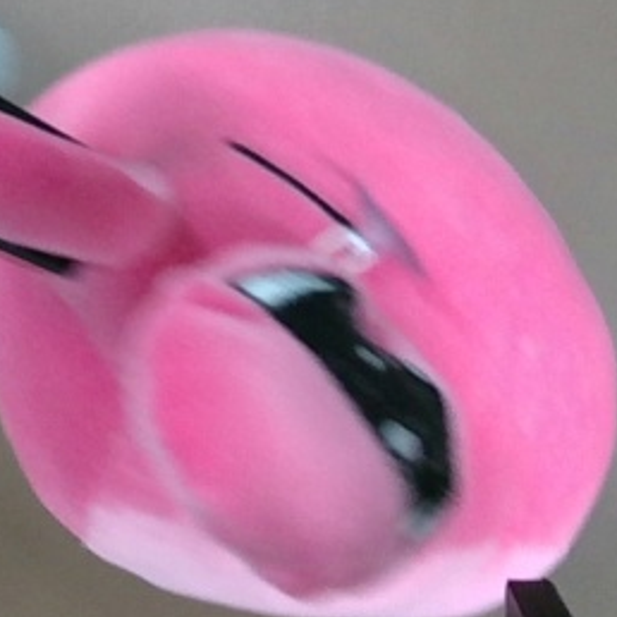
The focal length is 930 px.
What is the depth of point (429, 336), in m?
0.199
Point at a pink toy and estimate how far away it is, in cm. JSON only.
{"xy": [314, 383], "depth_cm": 18.7}
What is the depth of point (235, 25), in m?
0.617
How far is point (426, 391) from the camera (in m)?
0.192
